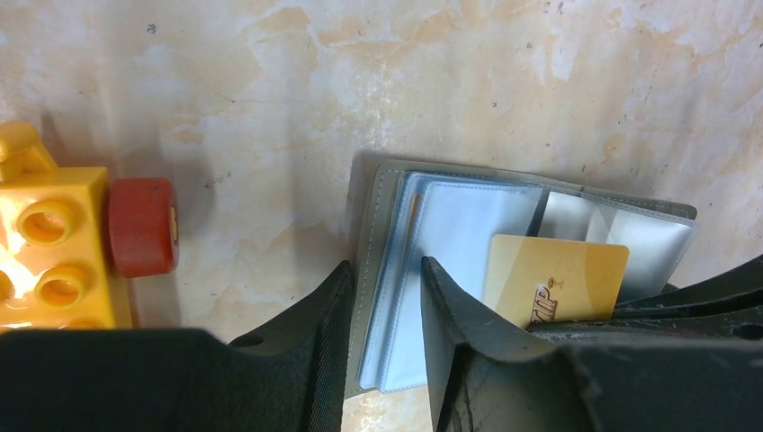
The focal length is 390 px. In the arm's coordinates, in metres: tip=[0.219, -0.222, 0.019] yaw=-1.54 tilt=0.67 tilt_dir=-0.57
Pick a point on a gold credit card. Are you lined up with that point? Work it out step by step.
Gold credit card: pixel (554, 278)
Going straight down, the gripper lands at: (388, 266)
Error right in the picture ≈ 0.070 m
Error up in the picture ≈ -0.012 m
Picture right, in the arm's axes = (cos(yaw), sin(yaw)) = (cos(-1.54), sin(-1.54)) = (0.031, -1.000)
Picture up, in the arm's axes = (-sin(yaw), cos(yaw)) = (1.000, 0.031)
Move = error right × picture right + error up × picture up = 0.070 × (0.031, -1.000) + (-0.012) × (1.000, 0.031) = (-0.010, -0.070) m
Target = tip + move = (0.219, -0.222) + (-0.010, -0.070) = (0.209, -0.292) m
Distance to move = √((-0.010)² + (-0.070)²) = 0.071 m
Lined up (within 0.02 m)? 0.071 ≥ 0.02, so no
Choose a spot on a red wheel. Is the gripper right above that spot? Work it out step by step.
Red wheel: pixel (141, 198)
Going straight down, the gripper lands at: (388, 266)
Error right in the picture ≈ -0.074 m
Error up in the picture ≈ 0.038 m
Picture right, in the arm's axes = (cos(yaw), sin(yaw)) = (cos(-1.54), sin(-1.54)) = (0.031, -1.000)
Picture up, in the arm's axes = (-sin(yaw), cos(yaw)) = (1.000, 0.031)
Move = error right × picture right + error up × picture up = -0.074 × (0.031, -1.000) + 0.038 × (1.000, 0.031) = (0.036, 0.075) m
Target = tip + move = (0.219, -0.222) + (0.036, 0.075) = (0.255, -0.147) m
Distance to move = √(0.036² + 0.075²) = 0.083 m
Lined up (within 0.02 m)? 0.083 ≥ 0.02, so no
